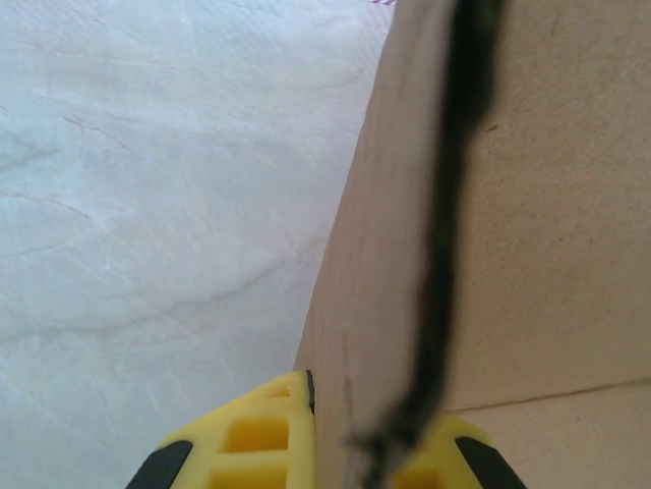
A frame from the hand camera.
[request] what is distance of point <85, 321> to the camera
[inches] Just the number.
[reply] 7.4
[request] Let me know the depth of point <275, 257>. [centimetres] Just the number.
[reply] 22.7
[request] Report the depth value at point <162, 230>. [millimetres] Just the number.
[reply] 222
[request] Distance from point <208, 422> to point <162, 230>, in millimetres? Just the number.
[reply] 174
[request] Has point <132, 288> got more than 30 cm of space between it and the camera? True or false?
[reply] False.
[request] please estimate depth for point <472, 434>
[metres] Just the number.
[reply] 0.063
